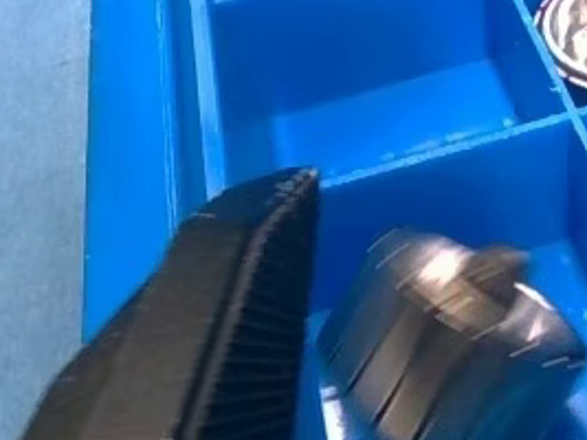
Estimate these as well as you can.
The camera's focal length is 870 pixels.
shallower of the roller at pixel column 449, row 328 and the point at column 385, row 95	roller at pixel column 449, row 328
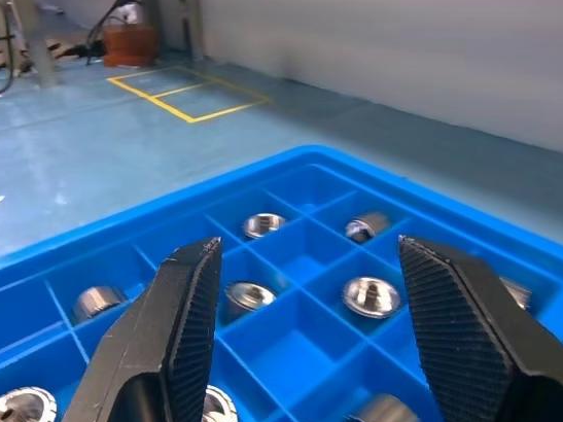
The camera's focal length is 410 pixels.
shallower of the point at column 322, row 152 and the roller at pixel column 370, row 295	roller at pixel column 370, row 295
